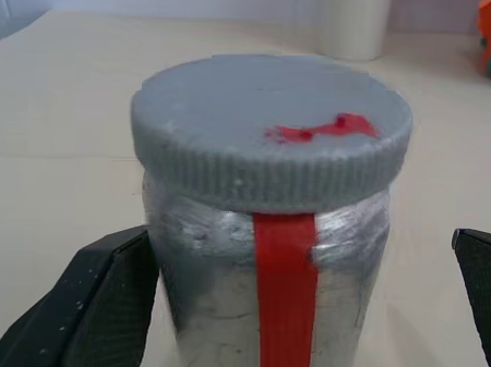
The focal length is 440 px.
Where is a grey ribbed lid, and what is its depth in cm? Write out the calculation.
Pixel: (205, 114)
Edges: (133, 134), (409, 134)
Apparent span = 409 - 133 = 276 px
True span ~ 4.1 cm
Distance = focal length * true span / apparent span = 440 * 4.1 / 276 = 6.5 cm
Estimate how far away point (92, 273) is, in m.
0.069
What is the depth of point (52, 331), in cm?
6.0
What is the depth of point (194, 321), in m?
0.077
